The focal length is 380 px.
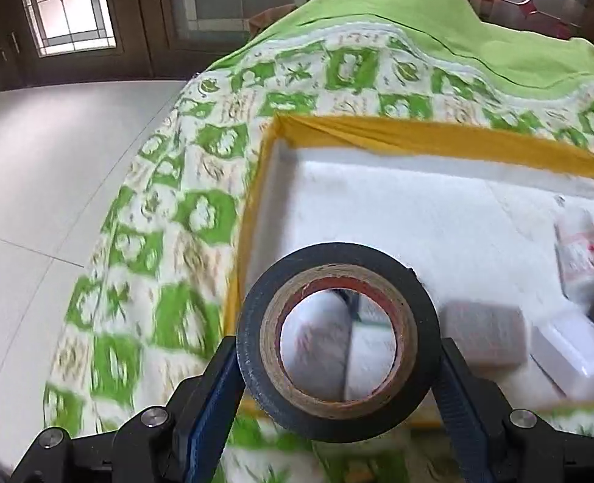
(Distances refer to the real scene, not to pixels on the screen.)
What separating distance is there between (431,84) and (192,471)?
0.318 meters

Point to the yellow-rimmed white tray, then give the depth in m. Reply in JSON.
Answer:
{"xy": [440, 138], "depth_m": 0.247}

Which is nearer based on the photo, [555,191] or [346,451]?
[346,451]

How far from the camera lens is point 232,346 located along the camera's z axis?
110mm

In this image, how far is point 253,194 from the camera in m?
0.207

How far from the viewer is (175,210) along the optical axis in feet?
0.783

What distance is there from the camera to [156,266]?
21.7 cm

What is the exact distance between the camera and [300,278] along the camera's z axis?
0.374 ft

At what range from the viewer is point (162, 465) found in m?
0.067

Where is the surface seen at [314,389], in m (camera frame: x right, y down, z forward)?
(0.007, 0.066, 0.157)

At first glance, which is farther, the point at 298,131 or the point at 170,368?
the point at 298,131

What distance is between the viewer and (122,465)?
0.198ft

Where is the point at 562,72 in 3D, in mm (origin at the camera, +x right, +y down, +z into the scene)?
(303, -200, 322)

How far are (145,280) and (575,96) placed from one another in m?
0.443

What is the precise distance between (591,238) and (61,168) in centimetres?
128.3

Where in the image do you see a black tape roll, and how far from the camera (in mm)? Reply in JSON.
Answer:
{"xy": [254, 343], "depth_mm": 106}

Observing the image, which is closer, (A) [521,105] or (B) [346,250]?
(B) [346,250]

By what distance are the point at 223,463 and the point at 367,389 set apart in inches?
3.22

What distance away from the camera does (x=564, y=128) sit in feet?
0.950
